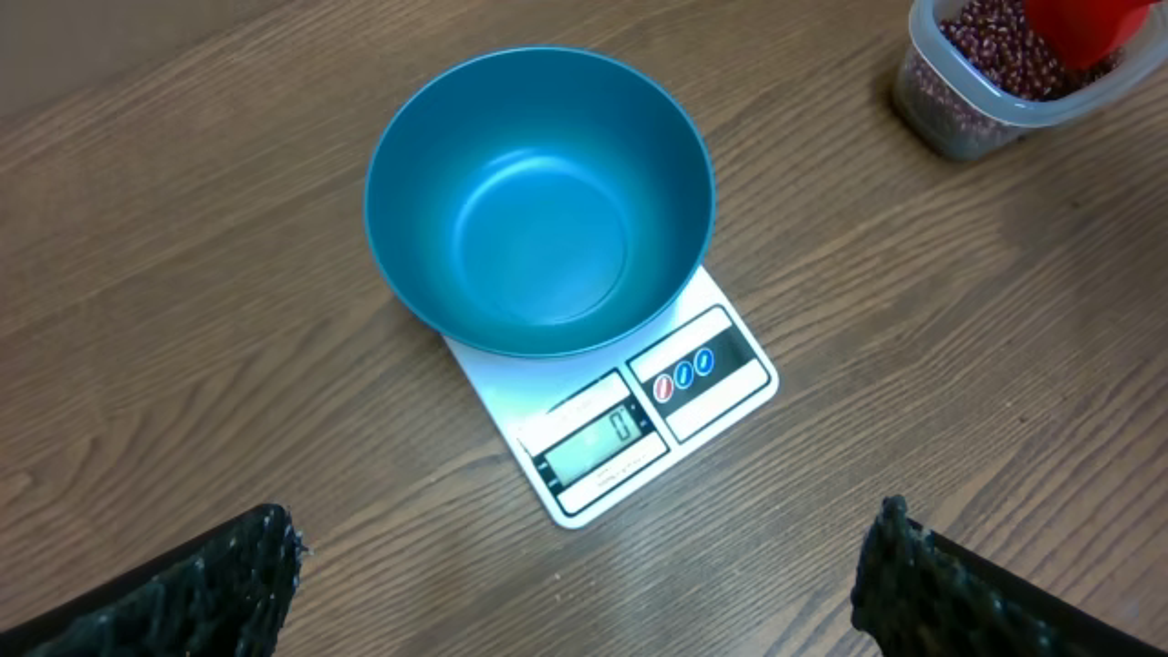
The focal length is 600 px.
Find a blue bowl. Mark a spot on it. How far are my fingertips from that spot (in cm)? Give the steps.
Where the fingertips would meet: pixel (581, 539), depth: about 9.5 cm
Blue bowl: pixel (541, 181), depth: about 35.4 cm
Forward = object depth - fingertip depth = 35.4 - 9.5 = 25.9 cm
Right of the fingertips: about -2.6 cm
Down from the fingertips: about -12.2 cm
Distance = sqrt(forward^2 + right^2 + down^2) = sqrt(25.9^2 + (-2.6)^2 + (-12.2)^2) = 28.7 cm
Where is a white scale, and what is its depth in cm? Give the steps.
Pixel: (610, 411)
Edges: (505, 439), (726, 301)
Size in pixels = sqrt((726 - 505)^2 + (439 - 301)^2) = 261 px
Actual size: about 15.1 cm
Depth = focal length * actual size / size in pixels = 600 * 15.1 / 261 = 34.7 cm
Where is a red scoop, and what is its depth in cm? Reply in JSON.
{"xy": [1084, 28], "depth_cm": 36.0}
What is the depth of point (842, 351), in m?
0.364
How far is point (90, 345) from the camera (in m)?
0.361
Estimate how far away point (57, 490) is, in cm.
33.3
